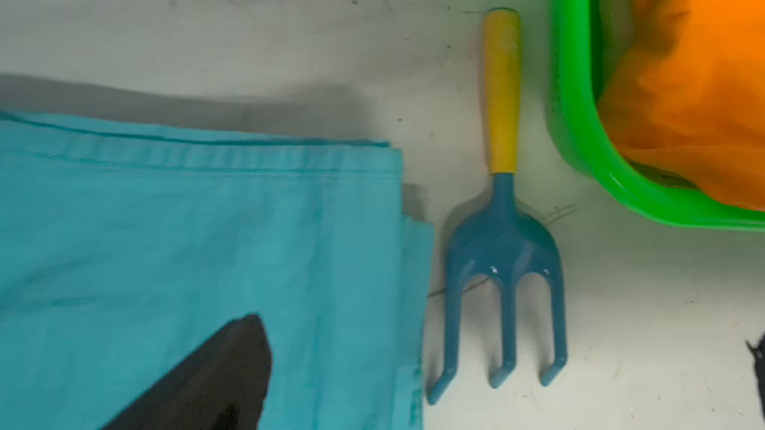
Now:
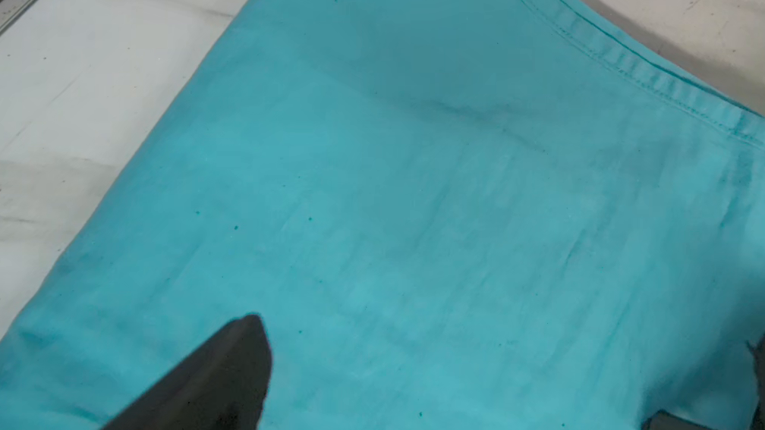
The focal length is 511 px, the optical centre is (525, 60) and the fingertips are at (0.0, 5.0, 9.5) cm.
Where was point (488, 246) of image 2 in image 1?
out of view
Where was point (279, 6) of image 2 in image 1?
out of view
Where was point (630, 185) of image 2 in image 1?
[208, 278]
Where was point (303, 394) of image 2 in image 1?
out of view
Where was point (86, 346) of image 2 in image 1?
out of view
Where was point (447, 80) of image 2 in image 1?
out of view
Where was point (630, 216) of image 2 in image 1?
[215, 308]
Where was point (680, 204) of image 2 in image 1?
[268, 266]
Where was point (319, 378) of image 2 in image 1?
out of view
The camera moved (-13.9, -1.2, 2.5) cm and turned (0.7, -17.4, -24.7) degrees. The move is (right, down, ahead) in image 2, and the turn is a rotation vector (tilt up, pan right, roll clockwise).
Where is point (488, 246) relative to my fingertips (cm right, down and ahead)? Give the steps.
In image 1: out of view, so can't triangulate
Estimated depth ≈ 21.7 cm
Right of the camera ≈ -1.6 cm
Down from the camera ≈ 7.4 cm
From the fingertips = (right, down, depth) - fingertips = (-1.6, 7.4, 21.7) - (0.0, 5.0, 9.5) = (-1.6, 2.4, 12.2) cm
Between the fingers? no
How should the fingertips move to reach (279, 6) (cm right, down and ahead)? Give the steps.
In image 1: out of view, so can't triangulate
Estimated depth ≈ 22.8 cm
Right of the camera = (x - centre x) · depth / focal length = (279 - 525) · 22.8 / 511 = -11.0 cm
Down from the camera = (y - centre y) · depth / focal length = (6 - 60) · 22.8 / 511 = -2.4 cm
From the fingertips = (right, down, depth) - fingertips = (-11.0, -2.4, 22.8) - (0.0, 5.0, 9.5) = (-11.0, -7.4, 13.3) cm
Between the fingers? no
